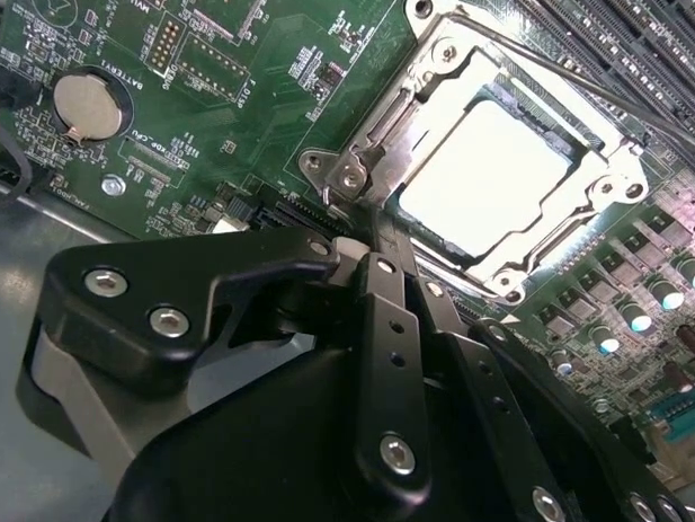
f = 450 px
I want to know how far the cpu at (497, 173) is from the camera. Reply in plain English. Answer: Approximately 14.2 centimetres.
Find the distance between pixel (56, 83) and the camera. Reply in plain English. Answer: Pixel (56, 83) sits about 13.7 centimetres away.
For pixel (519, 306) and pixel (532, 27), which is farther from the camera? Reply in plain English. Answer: Pixel (519, 306) lies farther out.
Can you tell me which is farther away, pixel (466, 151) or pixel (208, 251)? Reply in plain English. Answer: It would be pixel (466, 151).
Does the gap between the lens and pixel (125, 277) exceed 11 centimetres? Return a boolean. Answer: false
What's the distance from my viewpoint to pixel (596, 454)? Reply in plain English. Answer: I'd estimate 8.5 centimetres.
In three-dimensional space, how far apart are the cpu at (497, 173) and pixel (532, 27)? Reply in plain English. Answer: The distance is about 4.2 centimetres.
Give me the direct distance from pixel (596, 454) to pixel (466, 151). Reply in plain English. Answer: Approximately 8.9 centimetres.
